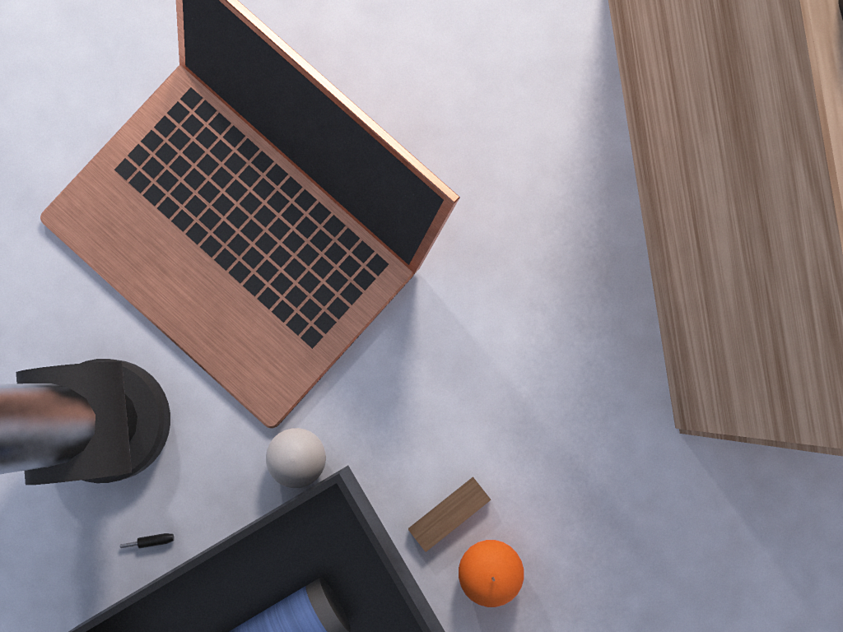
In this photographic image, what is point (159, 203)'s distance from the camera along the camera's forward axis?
1.106 meters

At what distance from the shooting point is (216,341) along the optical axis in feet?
3.596

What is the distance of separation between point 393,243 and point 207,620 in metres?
0.404

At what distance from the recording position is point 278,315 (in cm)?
109.7

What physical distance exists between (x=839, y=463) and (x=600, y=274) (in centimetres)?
29.5

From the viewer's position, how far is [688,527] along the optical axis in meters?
1.094

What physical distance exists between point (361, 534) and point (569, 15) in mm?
554

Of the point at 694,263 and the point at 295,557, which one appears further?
the point at 295,557

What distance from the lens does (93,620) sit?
3.185 ft

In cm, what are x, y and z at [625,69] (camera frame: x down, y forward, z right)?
(-24.0, 109.9, 19.8)

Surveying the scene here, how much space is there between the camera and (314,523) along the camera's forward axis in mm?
1092

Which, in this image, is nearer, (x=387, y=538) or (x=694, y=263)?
(x=694, y=263)

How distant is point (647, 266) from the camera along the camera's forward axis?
3.651ft

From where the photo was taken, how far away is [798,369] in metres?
0.721

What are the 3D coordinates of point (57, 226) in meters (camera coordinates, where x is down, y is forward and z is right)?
(-0.087, 1.104, -0.356)

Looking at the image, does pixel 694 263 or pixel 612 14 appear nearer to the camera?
pixel 694 263

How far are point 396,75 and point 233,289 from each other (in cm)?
26.8
